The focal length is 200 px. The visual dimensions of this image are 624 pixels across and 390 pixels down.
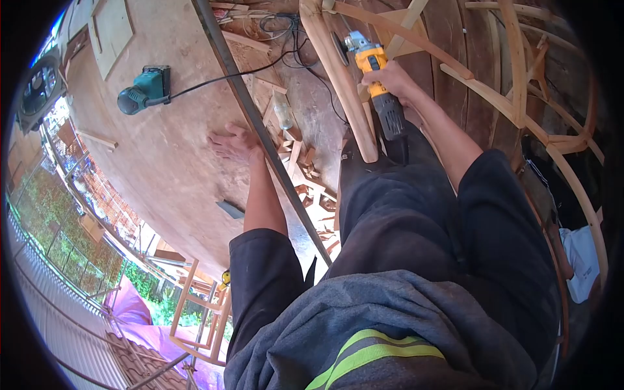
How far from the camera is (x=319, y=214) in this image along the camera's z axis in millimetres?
1743

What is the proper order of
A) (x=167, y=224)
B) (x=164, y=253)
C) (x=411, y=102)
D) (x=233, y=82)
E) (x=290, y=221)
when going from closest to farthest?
1. (x=411, y=102)
2. (x=233, y=82)
3. (x=290, y=221)
4. (x=167, y=224)
5. (x=164, y=253)

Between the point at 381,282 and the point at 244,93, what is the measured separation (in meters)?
0.482

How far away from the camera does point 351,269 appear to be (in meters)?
0.255

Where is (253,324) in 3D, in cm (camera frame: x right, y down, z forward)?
(-8.5, 18.5, 22.5)

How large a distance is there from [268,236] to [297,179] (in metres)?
1.139

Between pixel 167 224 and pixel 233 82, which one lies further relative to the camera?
pixel 167 224

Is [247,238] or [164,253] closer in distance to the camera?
[247,238]

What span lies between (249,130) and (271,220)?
23.7cm

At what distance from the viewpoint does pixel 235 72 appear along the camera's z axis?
38.8 cm

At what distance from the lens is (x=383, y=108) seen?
14.57 inches

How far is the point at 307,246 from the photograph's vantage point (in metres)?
0.840

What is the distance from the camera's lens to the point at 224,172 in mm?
578

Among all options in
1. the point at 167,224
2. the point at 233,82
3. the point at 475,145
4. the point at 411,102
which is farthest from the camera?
the point at 167,224

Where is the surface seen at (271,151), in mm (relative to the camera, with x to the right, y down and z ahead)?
(-117, -115, 544)

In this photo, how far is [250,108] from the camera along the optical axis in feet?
1.517

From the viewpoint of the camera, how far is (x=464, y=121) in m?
1.017

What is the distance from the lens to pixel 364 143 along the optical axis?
514 mm

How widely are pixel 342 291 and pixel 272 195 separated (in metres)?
0.293

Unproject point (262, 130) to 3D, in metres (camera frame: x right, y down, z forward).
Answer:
(-0.138, -0.165, 0.504)

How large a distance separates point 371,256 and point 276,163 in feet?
1.297

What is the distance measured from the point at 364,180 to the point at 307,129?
2.456 ft
